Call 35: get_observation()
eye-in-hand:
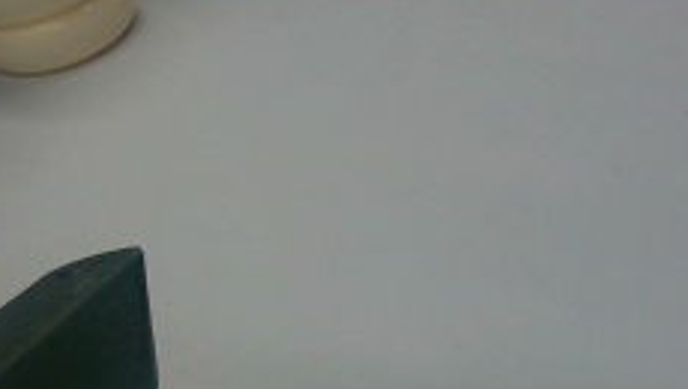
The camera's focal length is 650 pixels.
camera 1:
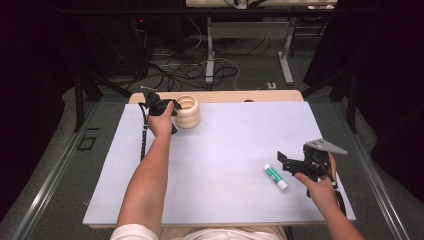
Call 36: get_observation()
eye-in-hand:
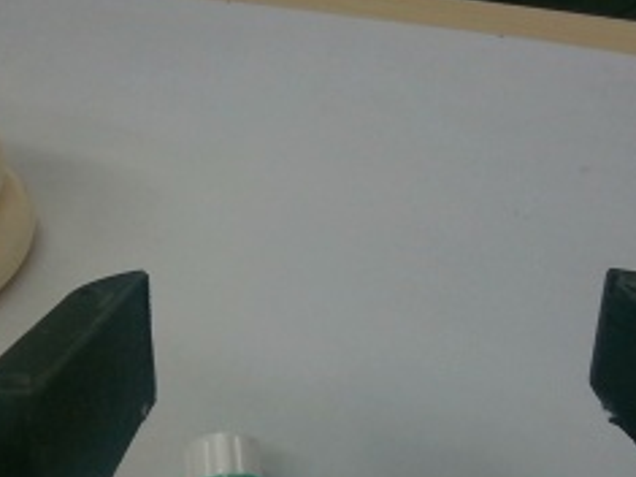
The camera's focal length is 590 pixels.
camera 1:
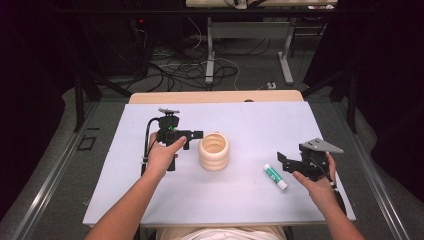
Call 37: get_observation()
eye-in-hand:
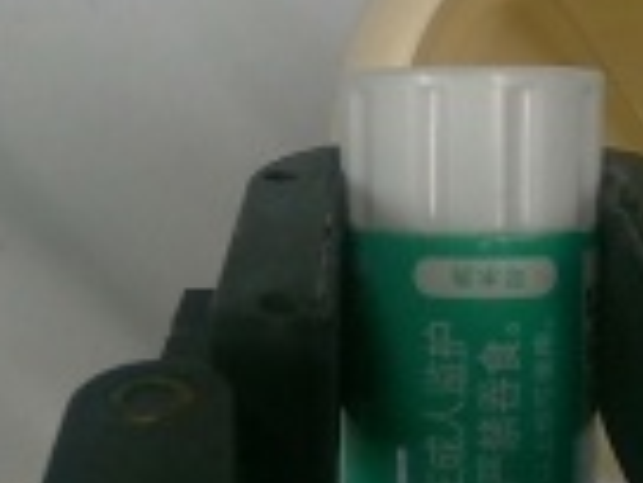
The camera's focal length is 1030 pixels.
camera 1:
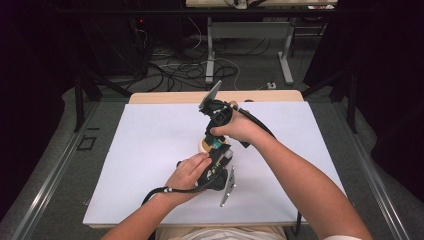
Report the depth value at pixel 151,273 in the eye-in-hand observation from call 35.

276 millimeters.

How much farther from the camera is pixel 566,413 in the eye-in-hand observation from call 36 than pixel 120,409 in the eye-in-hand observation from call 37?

137 millimeters.

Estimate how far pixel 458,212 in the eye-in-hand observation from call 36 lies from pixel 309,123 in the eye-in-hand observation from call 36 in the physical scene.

104 millimeters.

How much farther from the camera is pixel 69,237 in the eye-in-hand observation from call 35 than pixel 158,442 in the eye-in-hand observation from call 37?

233 millimeters.

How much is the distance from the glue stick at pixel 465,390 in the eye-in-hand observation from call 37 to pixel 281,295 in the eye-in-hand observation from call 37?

20 millimeters.

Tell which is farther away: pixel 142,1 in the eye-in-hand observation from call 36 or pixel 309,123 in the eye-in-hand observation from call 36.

Pixel 142,1 in the eye-in-hand observation from call 36.

